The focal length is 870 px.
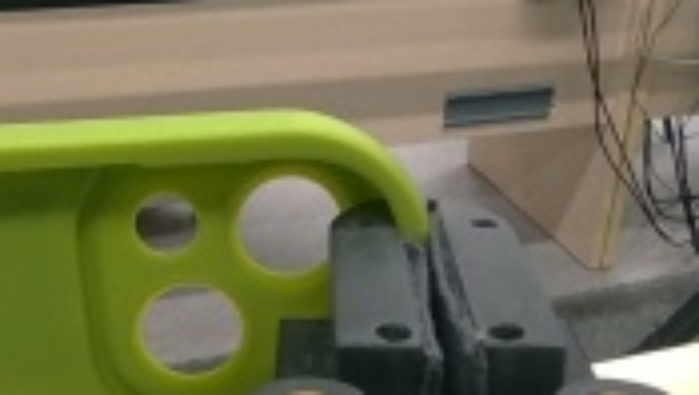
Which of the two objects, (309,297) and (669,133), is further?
(669,133)

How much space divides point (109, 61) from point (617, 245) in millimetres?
1121

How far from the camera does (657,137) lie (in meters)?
1.766

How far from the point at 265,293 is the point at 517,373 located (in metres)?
0.050

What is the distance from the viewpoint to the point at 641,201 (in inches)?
70.37

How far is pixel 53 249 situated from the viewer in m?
0.110

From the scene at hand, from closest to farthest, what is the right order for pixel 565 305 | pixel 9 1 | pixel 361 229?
pixel 361 229, pixel 9 1, pixel 565 305

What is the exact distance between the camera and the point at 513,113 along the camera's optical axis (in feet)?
5.272

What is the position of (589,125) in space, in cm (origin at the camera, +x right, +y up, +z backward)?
(48.2, 14.4, -176.8)

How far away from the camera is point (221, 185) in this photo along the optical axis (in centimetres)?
11.1

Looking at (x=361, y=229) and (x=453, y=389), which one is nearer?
(x=453, y=389)

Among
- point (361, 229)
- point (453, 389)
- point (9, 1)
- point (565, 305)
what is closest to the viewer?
point (453, 389)

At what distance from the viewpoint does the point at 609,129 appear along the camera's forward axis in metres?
1.686

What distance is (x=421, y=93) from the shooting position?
1523 millimetres

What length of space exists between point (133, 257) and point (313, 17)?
1.305 m

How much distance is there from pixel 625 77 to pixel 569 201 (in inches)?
13.60

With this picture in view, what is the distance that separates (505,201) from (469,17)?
717 millimetres

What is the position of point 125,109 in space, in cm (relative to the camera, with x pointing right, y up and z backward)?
(-35.3, 13.8, -135.9)

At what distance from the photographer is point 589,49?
1579 millimetres

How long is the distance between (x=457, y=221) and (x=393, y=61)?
4.535 ft

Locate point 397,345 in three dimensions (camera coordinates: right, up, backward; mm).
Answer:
(4, -14, -79)

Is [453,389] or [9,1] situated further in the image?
[9,1]

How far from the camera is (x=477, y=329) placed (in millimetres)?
81
